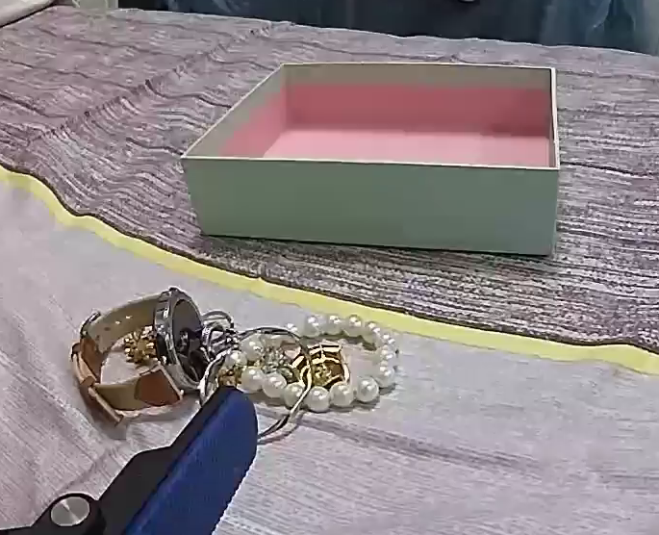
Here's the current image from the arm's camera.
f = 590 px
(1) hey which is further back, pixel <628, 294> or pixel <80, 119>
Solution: Pixel <80, 119>
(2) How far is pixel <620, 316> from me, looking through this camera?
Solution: 23.4 centimeters
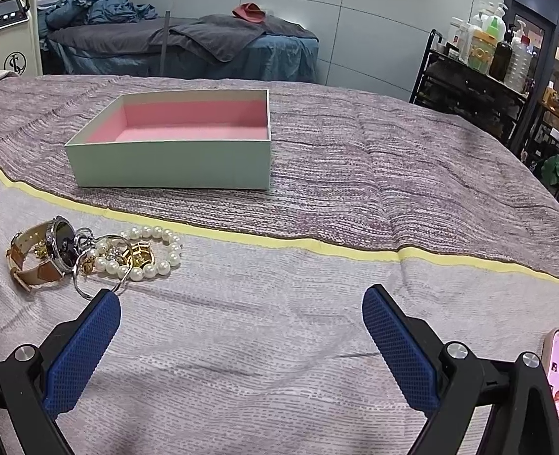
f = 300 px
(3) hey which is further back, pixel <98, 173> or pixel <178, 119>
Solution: Pixel <178, 119>
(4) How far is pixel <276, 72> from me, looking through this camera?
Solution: 93.3 centimeters
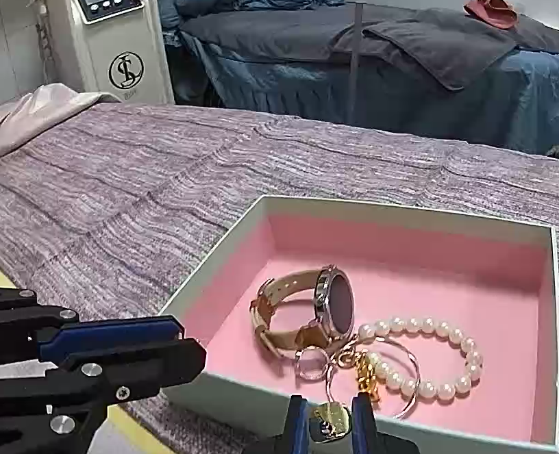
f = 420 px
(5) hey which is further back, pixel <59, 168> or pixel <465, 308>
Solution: Pixel <59, 168>
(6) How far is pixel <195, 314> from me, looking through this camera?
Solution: 23.9 centimeters
